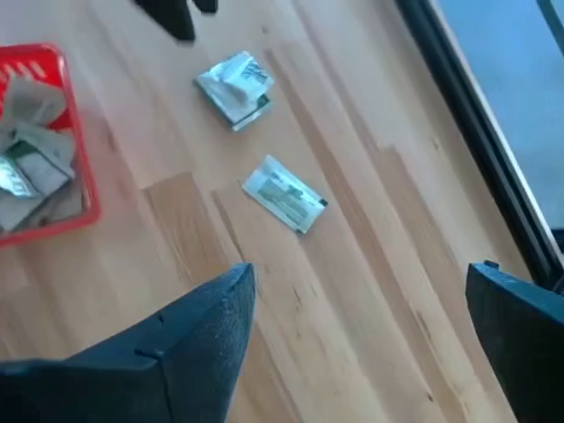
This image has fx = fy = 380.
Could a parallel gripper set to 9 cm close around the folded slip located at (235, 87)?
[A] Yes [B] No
[A]

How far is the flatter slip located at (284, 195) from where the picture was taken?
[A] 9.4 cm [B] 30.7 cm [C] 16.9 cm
[B]

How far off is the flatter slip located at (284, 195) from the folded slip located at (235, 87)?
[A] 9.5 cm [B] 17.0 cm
[A]

